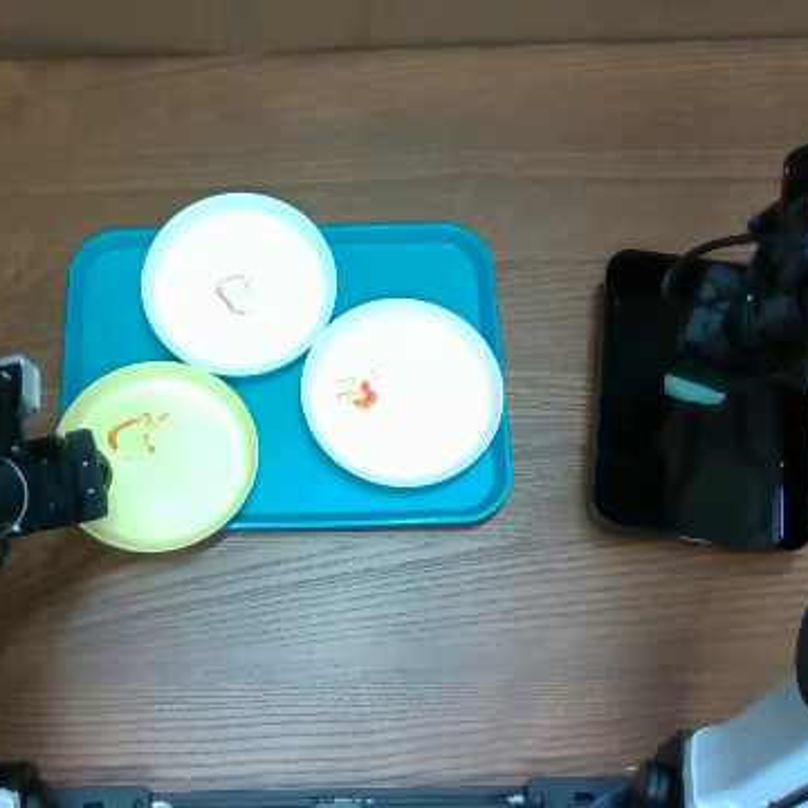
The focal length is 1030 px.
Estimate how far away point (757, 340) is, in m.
0.723
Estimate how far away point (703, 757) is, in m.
0.659
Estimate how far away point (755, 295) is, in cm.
71.4
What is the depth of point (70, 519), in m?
0.726
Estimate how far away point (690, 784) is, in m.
0.663
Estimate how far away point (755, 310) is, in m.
0.717
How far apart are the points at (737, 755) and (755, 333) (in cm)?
28.7
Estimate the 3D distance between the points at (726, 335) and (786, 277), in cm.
13.9
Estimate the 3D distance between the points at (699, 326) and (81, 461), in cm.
46.7
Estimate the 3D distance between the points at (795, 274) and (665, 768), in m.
0.342
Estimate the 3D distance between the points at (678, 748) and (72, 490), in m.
0.458
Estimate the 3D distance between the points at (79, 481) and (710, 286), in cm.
49.1
